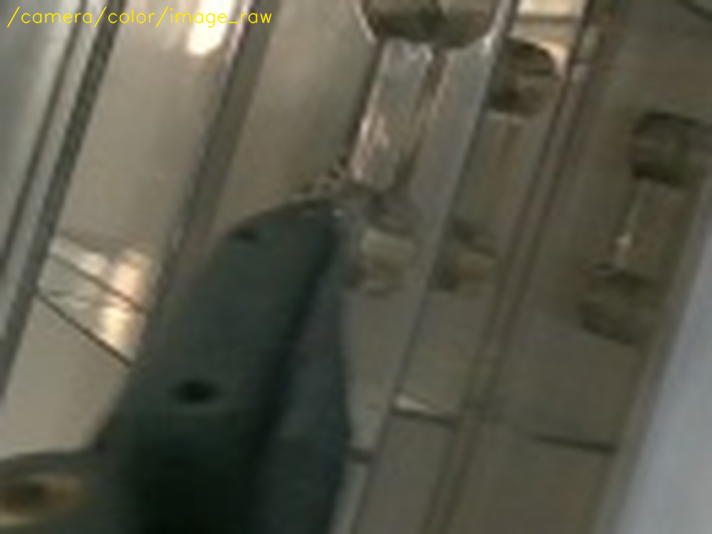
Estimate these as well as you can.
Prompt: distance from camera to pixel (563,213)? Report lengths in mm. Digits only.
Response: 170

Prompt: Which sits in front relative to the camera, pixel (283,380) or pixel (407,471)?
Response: pixel (283,380)

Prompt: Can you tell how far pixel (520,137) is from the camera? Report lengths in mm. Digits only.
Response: 163

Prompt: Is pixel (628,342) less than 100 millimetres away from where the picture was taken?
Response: No.

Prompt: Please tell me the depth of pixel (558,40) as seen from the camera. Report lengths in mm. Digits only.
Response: 162

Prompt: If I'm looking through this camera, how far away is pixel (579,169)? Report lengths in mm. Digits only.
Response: 170

